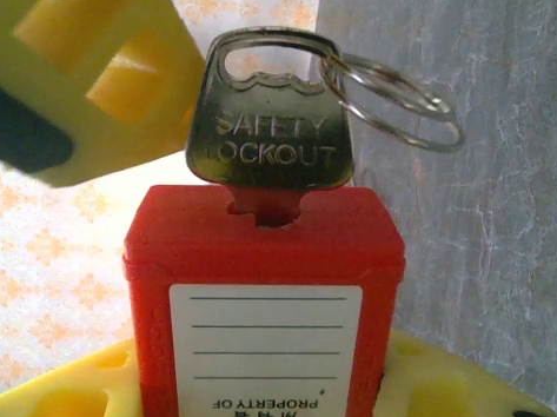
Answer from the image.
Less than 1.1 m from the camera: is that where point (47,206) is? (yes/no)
Yes
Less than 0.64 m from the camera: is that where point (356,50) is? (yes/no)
Yes
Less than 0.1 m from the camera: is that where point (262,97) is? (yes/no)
Yes
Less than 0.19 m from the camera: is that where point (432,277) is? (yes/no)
No
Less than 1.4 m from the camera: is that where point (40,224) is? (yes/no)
Yes
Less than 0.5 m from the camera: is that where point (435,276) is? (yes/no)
Yes
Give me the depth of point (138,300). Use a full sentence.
The z-distance from the camera to point (138,300) is 0.063 m.
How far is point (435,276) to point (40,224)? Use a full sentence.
The distance from point (435,276) to point (40,224) is 0.555 m.
